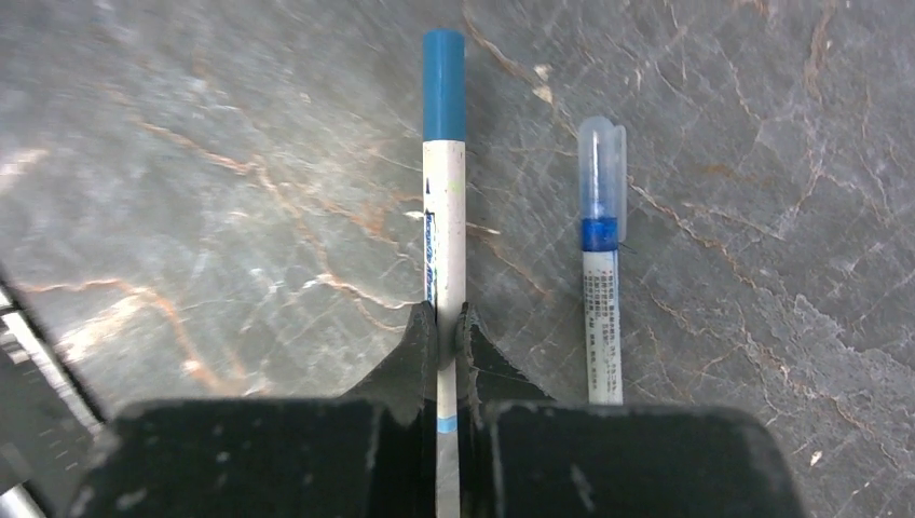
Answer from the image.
**Work out how long the blue cap at 442,42 is. (in millimeters) Tell me briefly.**
Maybe 30 millimeters.

**How wide is the blue cap at 442,42, for grasping purposes? (in millimeters) Tell me briefly.**
roughly 12 millimeters

**Camera-to-blue cap at 442,42 range? (in millimeters) Tell me briefly.**
130 millimeters or so.

